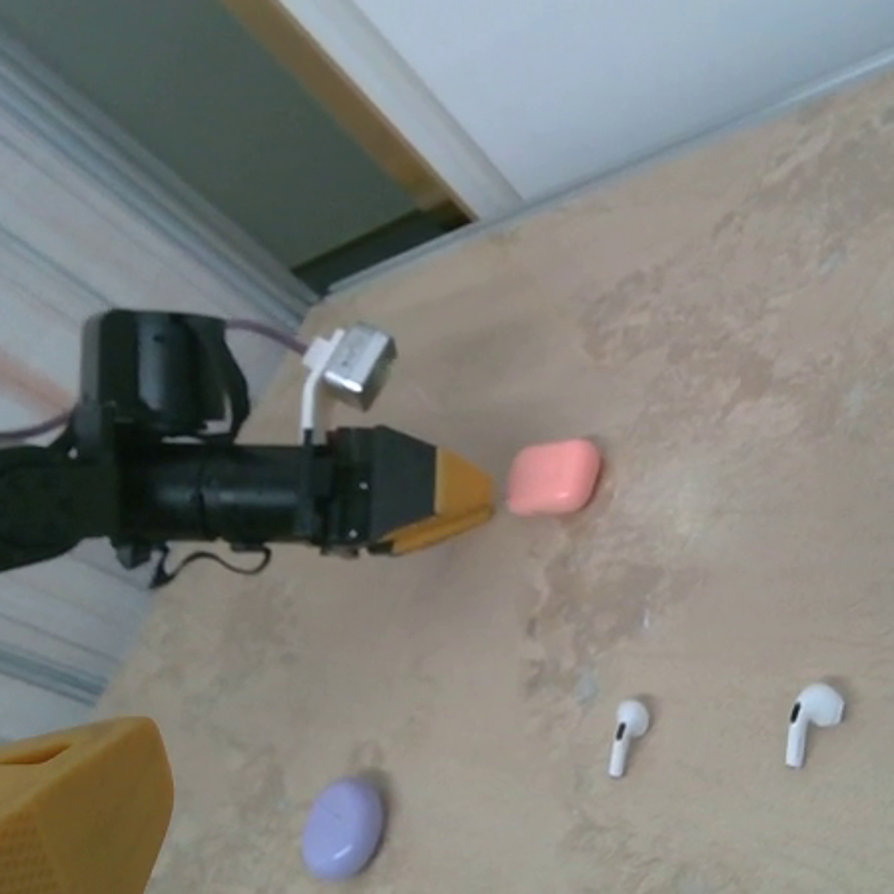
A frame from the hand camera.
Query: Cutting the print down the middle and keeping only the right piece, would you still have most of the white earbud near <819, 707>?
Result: yes
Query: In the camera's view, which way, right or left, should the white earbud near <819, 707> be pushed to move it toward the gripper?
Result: left
